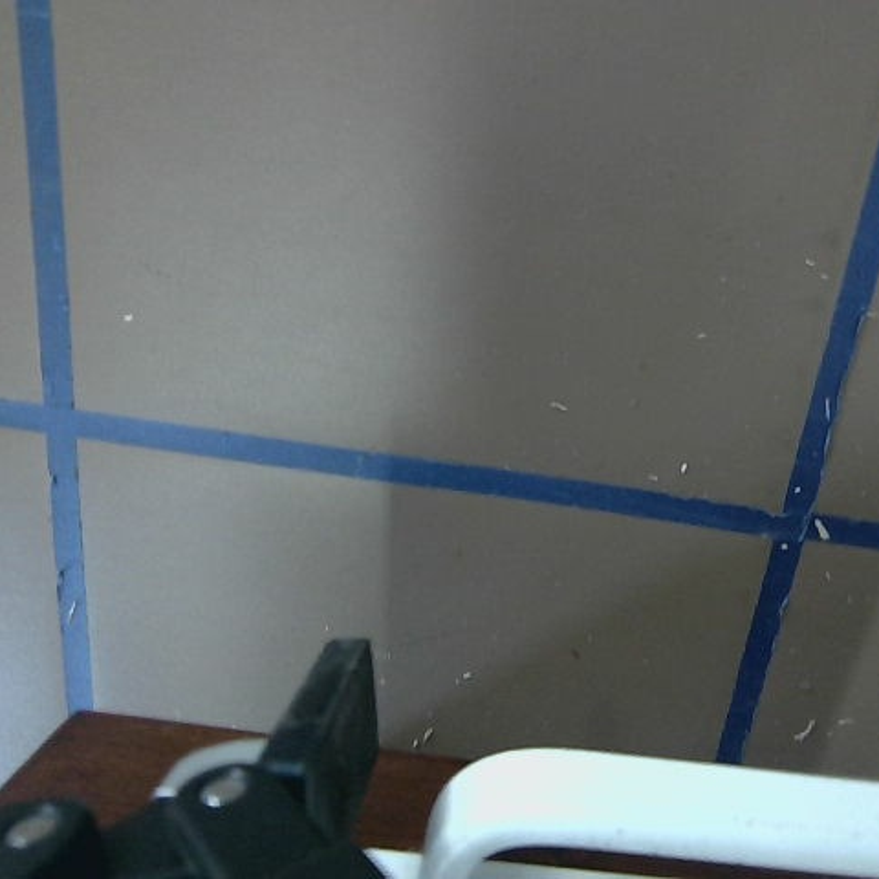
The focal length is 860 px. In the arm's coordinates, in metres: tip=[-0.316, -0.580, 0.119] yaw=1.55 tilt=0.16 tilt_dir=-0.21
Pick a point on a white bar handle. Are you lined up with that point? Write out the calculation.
White bar handle: pixel (700, 799)
Spot straight below the gripper: (624, 427)
Offset right in the image ~ 0.013 m
Offset up in the image ~ -0.026 m
Image right, in the arm's axes = (cos(yaw), sin(yaw)) = (cos(1.55), sin(1.55)) = (0.021, 1.000)
Image up, in the arm's axes = (-sin(yaw), cos(yaw)) = (-1.000, 0.021)
Move = offset right * image right + offset up * image up = 0.013 * (0.021, 1.000) + (-0.026) * (-1.000, 0.021) = (0.026, 0.012) m
Target = tip + move = (-0.316, -0.580) + (0.026, 0.012) = (-0.290, -0.568) m
Distance to move = sqrt(0.026**2 + 0.012**2) = 0.029 m
Lined up (within 0.02 m)? 0.029 >= 0.02, so no
